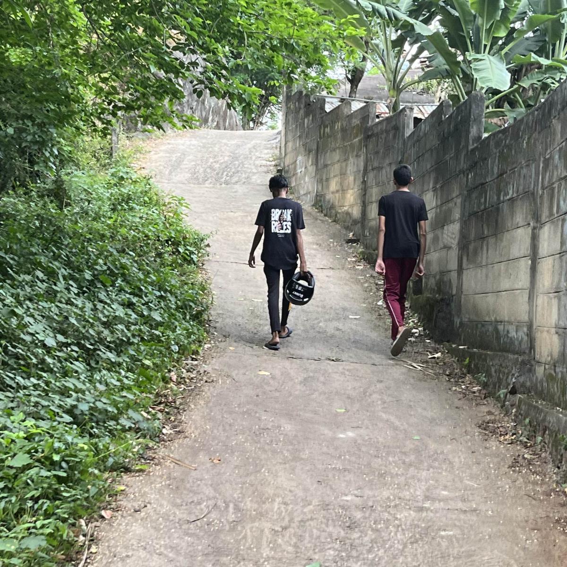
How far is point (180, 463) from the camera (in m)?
4.375
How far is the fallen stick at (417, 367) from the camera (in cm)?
692.2
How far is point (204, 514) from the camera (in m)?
3.746
